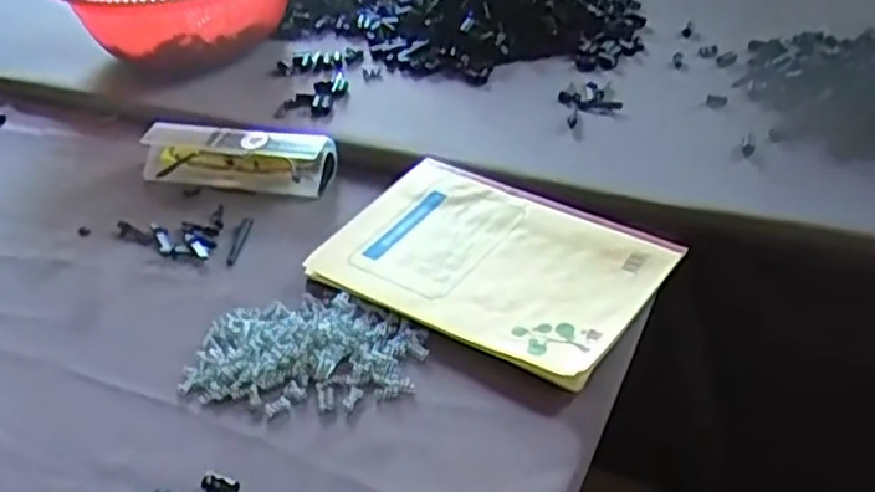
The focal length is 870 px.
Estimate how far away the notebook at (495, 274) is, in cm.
55.7
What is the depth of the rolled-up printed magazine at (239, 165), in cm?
67.5
